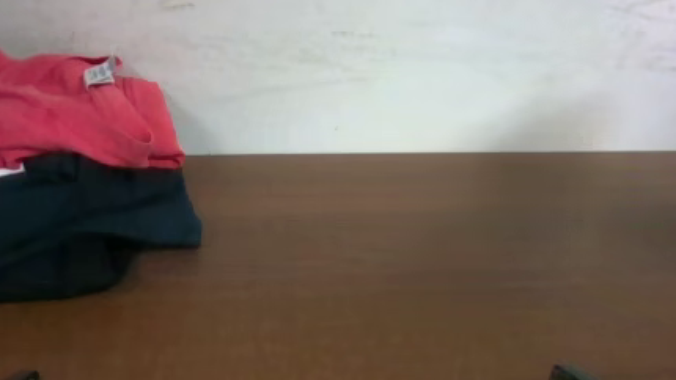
Q1. I'm trying to figure out if the spot at (473, 211) or the spot at (481, 369) is closer to the camera. Which?
A1. the spot at (481, 369)

Q2. Tell me: the spot at (313, 192) or the spot at (593, 153), which is nearer the camera?
A2. the spot at (313, 192)

Q3. depth of the spot at (558, 300)
A3. 41.1 cm

Q4. Find the depth of the spot at (475, 156).
A4. 67.4 cm

Q5. What's the camera's distance to the spot at (522, 252)?
A5. 47.3 cm

Q6. For the log: distance between the spot at (481, 369) and the spot at (593, 153)?
A6. 47.8 cm

